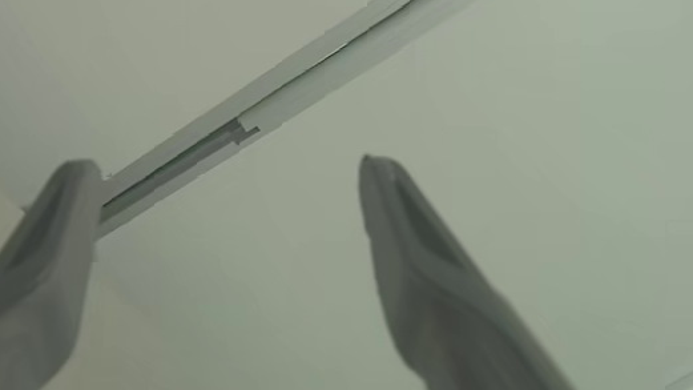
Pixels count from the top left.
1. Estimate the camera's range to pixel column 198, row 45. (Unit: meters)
0.693 m
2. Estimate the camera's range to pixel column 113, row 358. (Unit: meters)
0.433 m
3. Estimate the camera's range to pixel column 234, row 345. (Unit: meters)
0.984 m
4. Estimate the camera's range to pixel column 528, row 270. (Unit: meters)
1.082 m
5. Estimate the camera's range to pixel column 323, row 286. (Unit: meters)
0.972 m
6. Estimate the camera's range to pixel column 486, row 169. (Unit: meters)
0.936 m
